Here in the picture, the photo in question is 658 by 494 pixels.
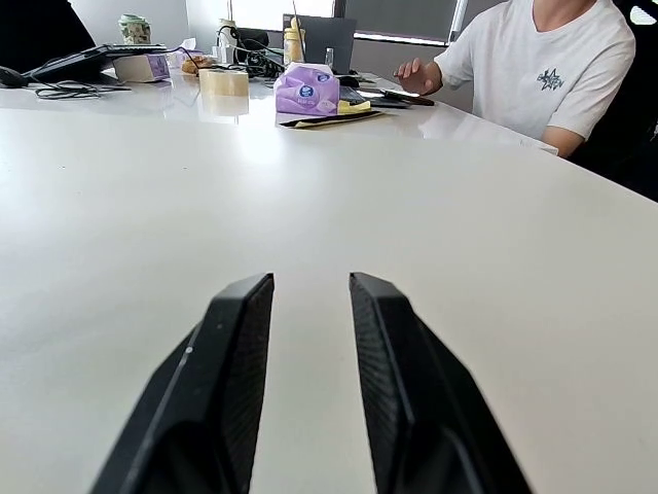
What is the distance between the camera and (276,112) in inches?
20.92

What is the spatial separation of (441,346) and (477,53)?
1060 millimetres

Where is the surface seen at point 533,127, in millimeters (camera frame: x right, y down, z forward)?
(539, -352, 802)

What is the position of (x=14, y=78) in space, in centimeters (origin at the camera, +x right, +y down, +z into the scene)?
(-56.7, -34.2, 55.6)

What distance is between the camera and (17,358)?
0.115m

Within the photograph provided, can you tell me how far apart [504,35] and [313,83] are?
61.7 cm

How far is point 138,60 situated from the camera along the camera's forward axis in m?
0.736

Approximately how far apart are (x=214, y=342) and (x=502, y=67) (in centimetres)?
103.4

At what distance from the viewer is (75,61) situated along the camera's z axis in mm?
634

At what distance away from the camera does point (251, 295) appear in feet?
0.250

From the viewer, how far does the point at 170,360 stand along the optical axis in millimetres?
63

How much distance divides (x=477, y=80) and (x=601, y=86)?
0.287 meters

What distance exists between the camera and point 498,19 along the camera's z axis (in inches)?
31.56

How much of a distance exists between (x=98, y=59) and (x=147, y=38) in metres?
0.348

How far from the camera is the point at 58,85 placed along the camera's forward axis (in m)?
0.582

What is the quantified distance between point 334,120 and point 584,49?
664 mm

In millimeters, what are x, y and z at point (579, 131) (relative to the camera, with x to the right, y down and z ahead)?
(606, -315, 735)

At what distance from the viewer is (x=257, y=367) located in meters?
0.079

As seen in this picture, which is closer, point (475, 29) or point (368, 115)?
point (368, 115)
